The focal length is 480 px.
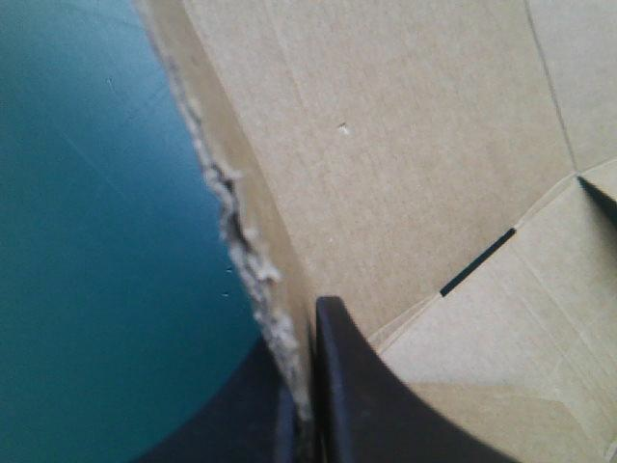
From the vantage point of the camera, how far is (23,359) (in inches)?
10.85

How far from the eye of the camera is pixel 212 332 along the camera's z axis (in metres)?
0.273

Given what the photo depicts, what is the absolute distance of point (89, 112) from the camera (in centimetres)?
28.6

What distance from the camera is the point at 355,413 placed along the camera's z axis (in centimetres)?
7.0

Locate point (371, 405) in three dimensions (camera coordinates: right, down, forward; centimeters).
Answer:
(1.0, 3.0, 7.2)

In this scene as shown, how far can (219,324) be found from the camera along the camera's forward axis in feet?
0.896

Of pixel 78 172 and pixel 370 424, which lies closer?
pixel 370 424

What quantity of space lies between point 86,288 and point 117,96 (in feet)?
0.376

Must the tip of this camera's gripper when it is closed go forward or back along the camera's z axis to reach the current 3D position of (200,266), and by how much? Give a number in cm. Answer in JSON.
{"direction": "forward", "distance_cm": 15.6}

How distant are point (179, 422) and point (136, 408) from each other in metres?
0.026

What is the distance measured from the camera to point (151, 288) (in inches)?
10.88

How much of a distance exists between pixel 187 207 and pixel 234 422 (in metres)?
0.222

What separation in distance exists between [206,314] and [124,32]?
0.176 metres

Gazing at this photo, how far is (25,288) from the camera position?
0.915 feet

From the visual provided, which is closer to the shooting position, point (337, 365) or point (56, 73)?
point (337, 365)

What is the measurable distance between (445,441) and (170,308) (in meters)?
0.236

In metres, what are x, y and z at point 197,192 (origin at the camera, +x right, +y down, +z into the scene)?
(-0.063, -0.009, 0.280)

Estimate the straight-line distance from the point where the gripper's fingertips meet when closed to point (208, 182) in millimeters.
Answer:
170

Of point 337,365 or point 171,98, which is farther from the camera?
point 171,98

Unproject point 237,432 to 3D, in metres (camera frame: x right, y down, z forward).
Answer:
(-0.009, 0.031, 0.065)

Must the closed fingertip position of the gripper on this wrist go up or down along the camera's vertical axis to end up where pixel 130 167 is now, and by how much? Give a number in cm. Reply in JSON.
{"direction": "up", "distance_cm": 5.6}

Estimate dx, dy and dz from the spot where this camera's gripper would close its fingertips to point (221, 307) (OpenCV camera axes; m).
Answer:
(-0.050, 0.026, 0.154)

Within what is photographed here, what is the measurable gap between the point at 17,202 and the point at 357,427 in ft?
0.924

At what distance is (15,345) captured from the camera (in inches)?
10.88

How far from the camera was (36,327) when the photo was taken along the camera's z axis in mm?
277
